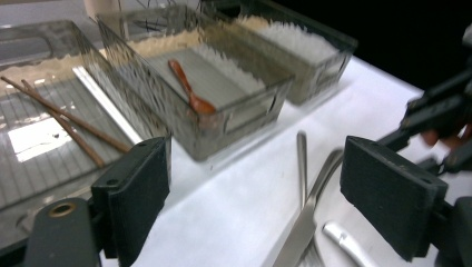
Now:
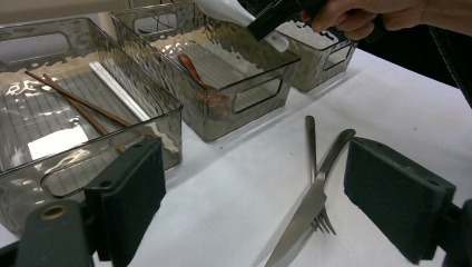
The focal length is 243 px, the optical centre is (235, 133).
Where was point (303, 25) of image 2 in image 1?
[298, 31]
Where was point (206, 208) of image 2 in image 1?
[195, 236]
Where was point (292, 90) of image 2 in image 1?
[285, 104]
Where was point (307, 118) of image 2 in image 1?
[299, 136]
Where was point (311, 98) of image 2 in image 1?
[303, 112]
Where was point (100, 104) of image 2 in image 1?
[85, 116]
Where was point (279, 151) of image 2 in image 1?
[271, 172]
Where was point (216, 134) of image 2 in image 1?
[207, 151]
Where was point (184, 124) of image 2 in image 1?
[173, 141]
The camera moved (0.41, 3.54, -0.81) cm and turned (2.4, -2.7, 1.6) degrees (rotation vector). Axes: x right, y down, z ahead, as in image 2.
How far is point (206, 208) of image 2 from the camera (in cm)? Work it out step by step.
In image 1: (195, 236)
Lens distortion: small
Without the rotation = (195, 236) rotated by (-2.4, 2.7, -1.6) degrees = (209, 248)
Shift in y = 248 - 208 = 40 px
Pixels from centre = 248 - 133 = 115 px
Depth = (focal length * move down - pixels from centre * move ahead) / shift = (243 * 3.54 - 115 * (-0.81)) / 40 = (860.22 - (-93.15)) / 40 = 953.37 / 40 = 23.8 cm
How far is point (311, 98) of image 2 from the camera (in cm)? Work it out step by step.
In image 1: (303, 112)
Lens distortion: small
Without the rotation = (303, 112) rotated by (-2.4, 2.7, -1.6) degrees = (315, 120)
Shift in y = 120 - 98 = 22 px
Pixels from centre = 120 - 133 = -13 px
Depth = (focal length * move down - pixels from centre * move ahead) / shift = (243 * 3.54 - (-13) * (-0.81)) / 22 = (860.22 - 10.53) / 22 = 849.69 / 22 = 38.6 cm
